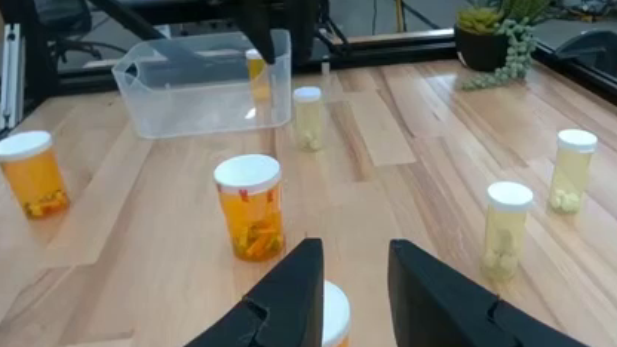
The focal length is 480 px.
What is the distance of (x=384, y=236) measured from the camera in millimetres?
364

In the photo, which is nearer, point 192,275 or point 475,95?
point 192,275

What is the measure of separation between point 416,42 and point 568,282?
532mm

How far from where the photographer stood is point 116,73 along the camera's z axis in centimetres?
52.0

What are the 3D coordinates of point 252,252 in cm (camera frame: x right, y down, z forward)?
(-3.9, 5.7, 34.4)

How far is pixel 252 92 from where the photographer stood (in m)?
0.534

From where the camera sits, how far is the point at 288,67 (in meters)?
0.538

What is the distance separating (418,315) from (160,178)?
0.416 meters

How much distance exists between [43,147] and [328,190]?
241 millimetres

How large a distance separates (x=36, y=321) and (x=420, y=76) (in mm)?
543

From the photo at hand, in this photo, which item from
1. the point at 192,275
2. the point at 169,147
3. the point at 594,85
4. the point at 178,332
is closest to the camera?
the point at 178,332

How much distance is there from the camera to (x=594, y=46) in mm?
643

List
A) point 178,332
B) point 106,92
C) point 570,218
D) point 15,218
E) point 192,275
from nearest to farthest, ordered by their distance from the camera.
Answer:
point 178,332 → point 192,275 → point 570,218 → point 15,218 → point 106,92

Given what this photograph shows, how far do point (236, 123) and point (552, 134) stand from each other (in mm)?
340

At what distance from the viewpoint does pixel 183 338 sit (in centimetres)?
29.1

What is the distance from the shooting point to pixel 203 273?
34.3 centimetres

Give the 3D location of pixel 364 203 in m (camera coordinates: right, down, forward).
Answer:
(0.047, 0.026, 0.404)

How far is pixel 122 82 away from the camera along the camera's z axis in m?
0.524

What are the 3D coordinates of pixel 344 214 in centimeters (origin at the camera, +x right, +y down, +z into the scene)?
(3.0, 3.3, 39.3)

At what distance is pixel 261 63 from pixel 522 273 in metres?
0.398

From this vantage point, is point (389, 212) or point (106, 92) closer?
point (389, 212)

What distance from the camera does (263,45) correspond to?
16.83 inches
